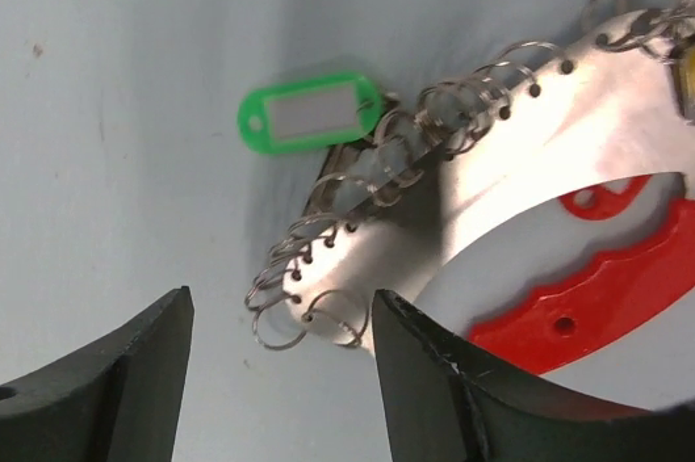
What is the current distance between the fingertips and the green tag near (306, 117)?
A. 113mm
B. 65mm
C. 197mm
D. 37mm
B.
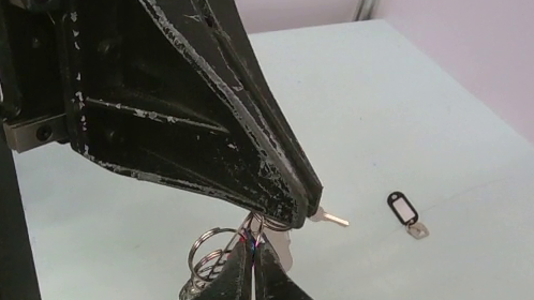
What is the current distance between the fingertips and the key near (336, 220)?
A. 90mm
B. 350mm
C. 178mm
B.
